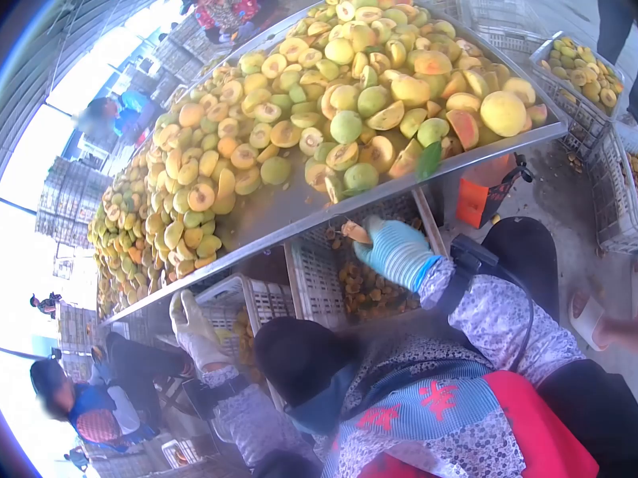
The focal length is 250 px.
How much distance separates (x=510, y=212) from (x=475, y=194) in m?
0.234

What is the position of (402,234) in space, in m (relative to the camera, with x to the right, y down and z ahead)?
(0.114, -0.007, 0.322)

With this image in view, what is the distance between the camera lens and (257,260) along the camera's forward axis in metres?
1.225

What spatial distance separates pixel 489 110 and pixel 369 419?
44.7 centimetres

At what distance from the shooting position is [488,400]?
15.0 cm

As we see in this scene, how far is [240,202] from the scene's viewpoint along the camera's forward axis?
0.568m

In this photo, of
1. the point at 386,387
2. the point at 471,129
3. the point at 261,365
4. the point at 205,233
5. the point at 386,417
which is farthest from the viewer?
the point at 205,233

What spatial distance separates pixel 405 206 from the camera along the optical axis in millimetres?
779

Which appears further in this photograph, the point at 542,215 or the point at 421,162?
the point at 542,215

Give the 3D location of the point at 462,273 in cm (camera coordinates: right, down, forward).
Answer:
(17.8, 4.3, 26.7)

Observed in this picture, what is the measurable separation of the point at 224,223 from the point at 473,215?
673mm

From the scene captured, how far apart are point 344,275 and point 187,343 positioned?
572mm

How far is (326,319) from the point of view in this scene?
65.3 cm

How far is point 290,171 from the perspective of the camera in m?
0.507

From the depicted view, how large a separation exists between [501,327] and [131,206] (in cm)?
114.0

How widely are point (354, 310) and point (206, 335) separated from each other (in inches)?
20.38

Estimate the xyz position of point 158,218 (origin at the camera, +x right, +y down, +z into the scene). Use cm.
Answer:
(-47.9, -6.4, 61.4)

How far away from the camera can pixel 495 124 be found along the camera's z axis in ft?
0.877

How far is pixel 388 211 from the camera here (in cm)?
79.9

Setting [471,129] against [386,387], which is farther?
[386,387]

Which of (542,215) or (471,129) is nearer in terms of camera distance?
(471,129)

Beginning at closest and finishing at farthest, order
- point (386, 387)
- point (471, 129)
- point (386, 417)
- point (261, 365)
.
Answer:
1. point (386, 417)
2. point (471, 129)
3. point (386, 387)
4. point (261, 365)

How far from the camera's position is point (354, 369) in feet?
1.204
